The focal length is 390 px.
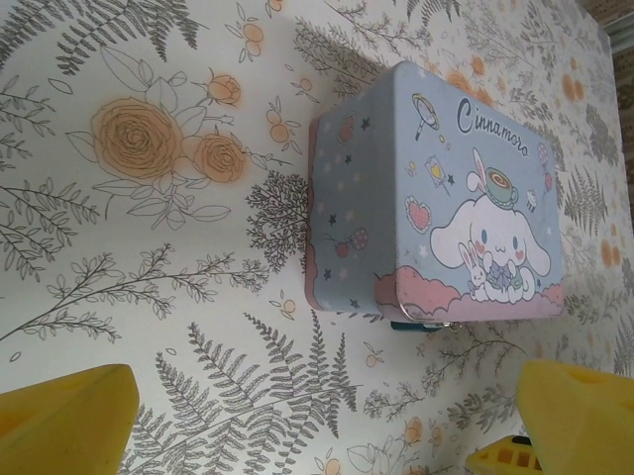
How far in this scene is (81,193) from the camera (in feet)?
0.54

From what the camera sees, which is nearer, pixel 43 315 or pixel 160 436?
pixel 43 315

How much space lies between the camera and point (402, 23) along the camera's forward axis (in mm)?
317

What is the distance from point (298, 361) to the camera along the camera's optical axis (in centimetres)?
22.0

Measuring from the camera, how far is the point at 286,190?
229mm

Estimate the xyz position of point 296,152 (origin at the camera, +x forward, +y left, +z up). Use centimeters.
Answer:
(23.7, 1.5, 5.2)

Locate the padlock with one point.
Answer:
[404, 326]

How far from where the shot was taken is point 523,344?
375 millimetres

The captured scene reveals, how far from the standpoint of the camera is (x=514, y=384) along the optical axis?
356 mm

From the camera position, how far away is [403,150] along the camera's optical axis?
0.18 meters

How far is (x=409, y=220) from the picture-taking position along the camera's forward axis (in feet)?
0.58

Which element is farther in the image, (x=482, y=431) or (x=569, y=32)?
(x=569, y=32)

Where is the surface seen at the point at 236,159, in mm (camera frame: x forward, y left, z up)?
(212, 46, 43)

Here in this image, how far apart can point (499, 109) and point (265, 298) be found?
0.33m

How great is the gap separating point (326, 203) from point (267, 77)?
0.09 m

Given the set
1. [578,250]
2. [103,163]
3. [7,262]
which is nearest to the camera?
[7,262]

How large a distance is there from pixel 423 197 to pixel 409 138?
0.03 metres

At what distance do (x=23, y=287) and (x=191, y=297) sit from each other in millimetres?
67
